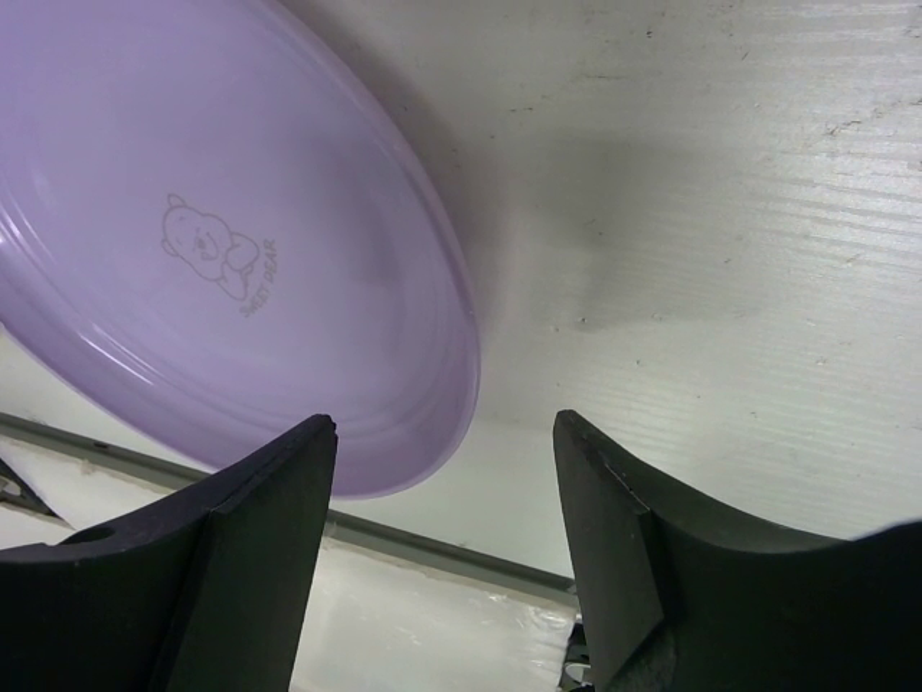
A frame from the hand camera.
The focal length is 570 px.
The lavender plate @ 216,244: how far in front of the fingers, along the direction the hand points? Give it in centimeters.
approx. 6.4 centimeters

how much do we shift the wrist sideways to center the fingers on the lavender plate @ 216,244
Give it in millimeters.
left: 75 millimeters

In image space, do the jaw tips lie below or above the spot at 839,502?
above

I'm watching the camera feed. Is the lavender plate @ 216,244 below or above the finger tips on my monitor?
above

